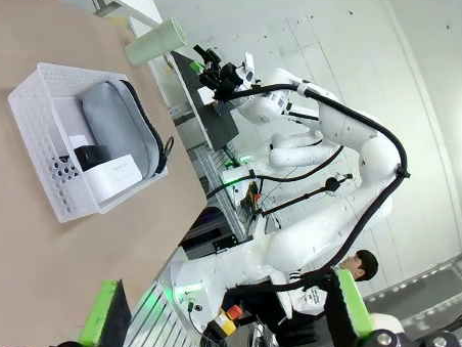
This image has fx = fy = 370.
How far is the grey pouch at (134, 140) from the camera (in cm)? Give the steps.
Physical size ≈ 19.6 cm
Edges: (93, 87), (160, 172)
Apparent size = √((160 − 93)² + (172 − 87)²) = 108 px
Depth = focal length × physical size / apparent size = 370 × 19.6 / 108 = 67.1 cm
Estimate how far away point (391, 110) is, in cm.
309.7
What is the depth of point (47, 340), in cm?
36.8
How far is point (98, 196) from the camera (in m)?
0.49
